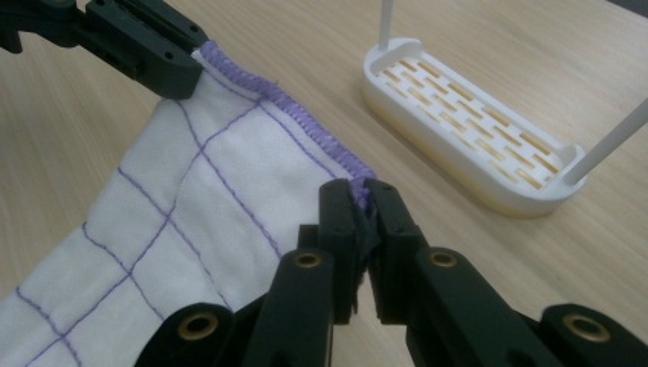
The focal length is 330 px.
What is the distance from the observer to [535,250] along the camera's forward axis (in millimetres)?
195

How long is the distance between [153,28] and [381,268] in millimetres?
130

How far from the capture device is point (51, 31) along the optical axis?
0.119 metres

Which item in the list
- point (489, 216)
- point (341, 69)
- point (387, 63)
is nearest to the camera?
point (489, 216)

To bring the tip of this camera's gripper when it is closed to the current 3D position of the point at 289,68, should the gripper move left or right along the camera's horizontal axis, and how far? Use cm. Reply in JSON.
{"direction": "left", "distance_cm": 3.7}

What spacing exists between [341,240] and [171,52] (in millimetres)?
103

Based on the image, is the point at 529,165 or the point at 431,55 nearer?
the point at 529,165

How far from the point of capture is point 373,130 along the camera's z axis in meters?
0.246

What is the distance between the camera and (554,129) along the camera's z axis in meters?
0.240

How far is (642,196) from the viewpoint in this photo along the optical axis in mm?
210

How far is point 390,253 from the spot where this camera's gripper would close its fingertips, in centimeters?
3.8

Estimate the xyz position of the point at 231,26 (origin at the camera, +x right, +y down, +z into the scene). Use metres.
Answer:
(-0.087, -0.151, 0.315)

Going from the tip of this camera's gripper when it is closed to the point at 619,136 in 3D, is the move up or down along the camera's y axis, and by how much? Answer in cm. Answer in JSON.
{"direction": "up", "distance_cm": 3.1}

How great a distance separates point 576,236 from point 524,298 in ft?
0.181

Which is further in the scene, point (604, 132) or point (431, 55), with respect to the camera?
point (431, 55)

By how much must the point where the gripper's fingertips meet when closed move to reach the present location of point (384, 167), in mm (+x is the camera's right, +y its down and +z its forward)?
(34, -20, 117)

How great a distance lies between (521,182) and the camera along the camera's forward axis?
0.204 metres

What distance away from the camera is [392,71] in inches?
10.20

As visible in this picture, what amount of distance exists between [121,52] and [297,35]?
209 millimetres

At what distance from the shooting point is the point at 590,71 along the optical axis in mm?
269

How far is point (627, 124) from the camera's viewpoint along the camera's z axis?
149 mm

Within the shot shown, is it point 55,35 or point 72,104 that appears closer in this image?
point 55,35

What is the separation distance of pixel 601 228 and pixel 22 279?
0.352 m

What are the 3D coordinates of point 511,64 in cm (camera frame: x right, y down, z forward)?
(15.8, -10.0, 27.6)

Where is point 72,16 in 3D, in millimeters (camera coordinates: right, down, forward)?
(-89, -60, 118)

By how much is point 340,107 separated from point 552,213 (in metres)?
0.161

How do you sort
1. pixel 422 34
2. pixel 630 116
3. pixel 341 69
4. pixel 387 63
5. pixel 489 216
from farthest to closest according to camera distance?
pixel 422 34 → pixel 341 69 → pixel 387 63 → pixel 489 216 → pixel 630 116
